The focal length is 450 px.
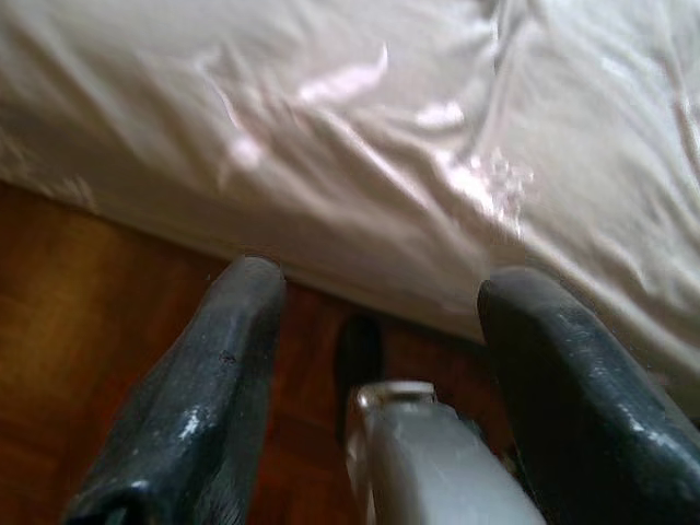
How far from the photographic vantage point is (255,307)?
75 millimetres

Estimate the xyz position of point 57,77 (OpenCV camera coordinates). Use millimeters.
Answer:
(-187, -118, 279)

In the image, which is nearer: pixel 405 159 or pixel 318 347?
pixel 405 159

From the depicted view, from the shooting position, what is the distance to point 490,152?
279 mm

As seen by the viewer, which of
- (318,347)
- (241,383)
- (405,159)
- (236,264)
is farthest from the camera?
(318,347)

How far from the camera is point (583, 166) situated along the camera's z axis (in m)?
0.281

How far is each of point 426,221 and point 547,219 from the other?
76mm

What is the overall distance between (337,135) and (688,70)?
0.247 m

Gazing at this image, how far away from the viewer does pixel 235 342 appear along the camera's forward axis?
0.065 m

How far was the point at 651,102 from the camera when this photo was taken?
11.47 inches

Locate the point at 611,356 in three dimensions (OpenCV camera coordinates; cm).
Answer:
(3.8, 1.4, 6.4)

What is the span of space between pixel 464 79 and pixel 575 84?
0.077 m

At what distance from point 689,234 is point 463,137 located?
0.524ft

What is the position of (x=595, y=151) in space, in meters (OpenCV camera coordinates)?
(0.160, -0.072, 0.283)

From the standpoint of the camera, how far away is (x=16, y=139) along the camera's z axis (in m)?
0.352

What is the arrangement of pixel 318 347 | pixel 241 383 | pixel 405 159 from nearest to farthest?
pixel 241 383, pixel 405 159, pixel 318 347

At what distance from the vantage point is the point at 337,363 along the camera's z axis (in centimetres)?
67.6

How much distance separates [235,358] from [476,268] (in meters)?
0.247

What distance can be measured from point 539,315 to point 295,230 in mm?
248

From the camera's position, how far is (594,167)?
0.923ft

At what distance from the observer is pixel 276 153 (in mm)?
281

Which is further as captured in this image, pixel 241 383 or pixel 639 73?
pixel 639 73

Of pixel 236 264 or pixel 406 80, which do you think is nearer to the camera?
pixel 236 264
